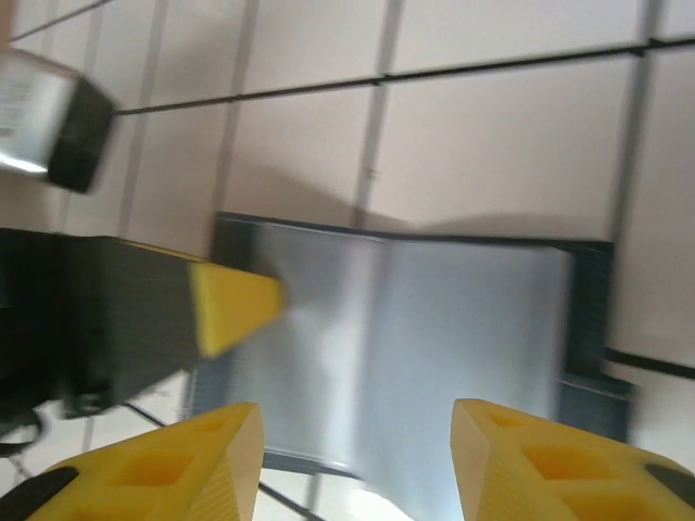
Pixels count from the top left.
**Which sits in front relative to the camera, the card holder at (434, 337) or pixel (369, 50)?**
card holder at (434, 337)

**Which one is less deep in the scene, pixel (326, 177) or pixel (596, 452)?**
pixel (596, 452)

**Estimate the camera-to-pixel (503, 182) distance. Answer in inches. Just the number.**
6.3

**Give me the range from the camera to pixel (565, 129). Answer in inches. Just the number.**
5.9

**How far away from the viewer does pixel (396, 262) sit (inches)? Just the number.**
6.7

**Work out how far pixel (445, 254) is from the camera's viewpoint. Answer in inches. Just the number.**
6.2

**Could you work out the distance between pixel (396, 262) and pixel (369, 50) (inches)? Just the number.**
4.1

